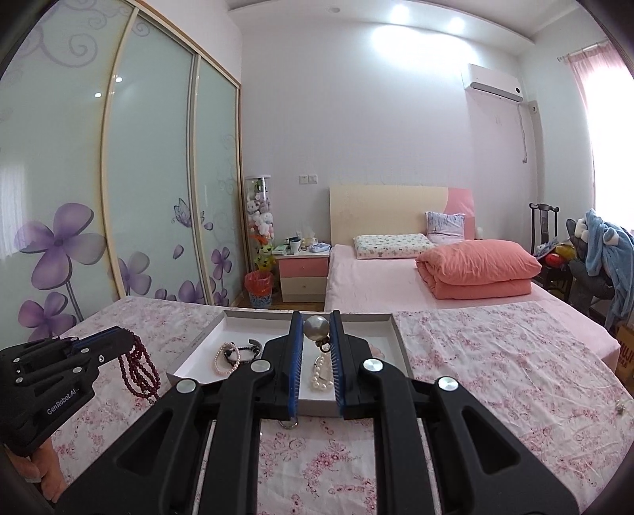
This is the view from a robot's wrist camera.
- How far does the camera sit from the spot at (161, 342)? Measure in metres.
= 0.39
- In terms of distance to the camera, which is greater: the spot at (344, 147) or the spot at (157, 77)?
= spot at (344, 147)
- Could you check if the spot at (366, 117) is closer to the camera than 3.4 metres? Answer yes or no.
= Yes
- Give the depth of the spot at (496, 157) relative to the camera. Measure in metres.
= 2.02
